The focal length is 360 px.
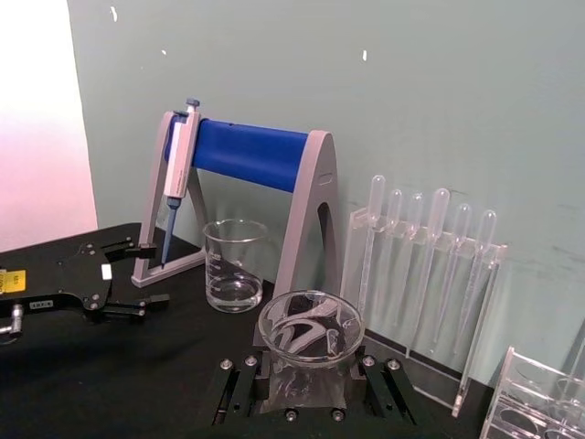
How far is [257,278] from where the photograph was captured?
534mm

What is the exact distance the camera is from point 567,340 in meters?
0.357

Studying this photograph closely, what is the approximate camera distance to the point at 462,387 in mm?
364

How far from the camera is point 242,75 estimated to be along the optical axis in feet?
1.831

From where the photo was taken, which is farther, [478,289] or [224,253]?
[224,253]

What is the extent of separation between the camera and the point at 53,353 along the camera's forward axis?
0.422 meters

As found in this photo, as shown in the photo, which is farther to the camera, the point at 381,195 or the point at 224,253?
the point at 224,253

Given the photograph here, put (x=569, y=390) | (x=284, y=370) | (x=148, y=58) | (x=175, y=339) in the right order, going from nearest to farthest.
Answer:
(x=284, y=370)
(x=569, y=390)
(x=175, y=339)
(x=148, y=58)

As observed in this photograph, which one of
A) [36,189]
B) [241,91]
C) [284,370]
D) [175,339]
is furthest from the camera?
[36,189]

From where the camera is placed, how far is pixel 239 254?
0.494 meters

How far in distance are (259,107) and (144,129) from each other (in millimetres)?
347

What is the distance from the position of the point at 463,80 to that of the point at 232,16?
14.20 inches

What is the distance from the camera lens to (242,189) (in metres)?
0.621

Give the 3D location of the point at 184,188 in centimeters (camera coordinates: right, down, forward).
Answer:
(-14.8, -4.3, 50.1)

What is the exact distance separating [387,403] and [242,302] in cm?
42.1

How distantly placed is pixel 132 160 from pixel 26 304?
58.1 cm

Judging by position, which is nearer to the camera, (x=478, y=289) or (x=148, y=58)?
(x=478, y=289)

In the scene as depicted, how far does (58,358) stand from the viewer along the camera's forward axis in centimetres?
41.5

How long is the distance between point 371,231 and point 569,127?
0.207 meters

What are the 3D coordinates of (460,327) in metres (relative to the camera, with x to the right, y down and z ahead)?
(0.198, 0.126, 0.417)

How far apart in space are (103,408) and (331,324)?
1.038 feet

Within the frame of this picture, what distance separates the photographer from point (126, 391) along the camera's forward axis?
0.377m

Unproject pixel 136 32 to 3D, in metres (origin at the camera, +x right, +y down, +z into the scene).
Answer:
(-0.307, -0.374, 0.712)
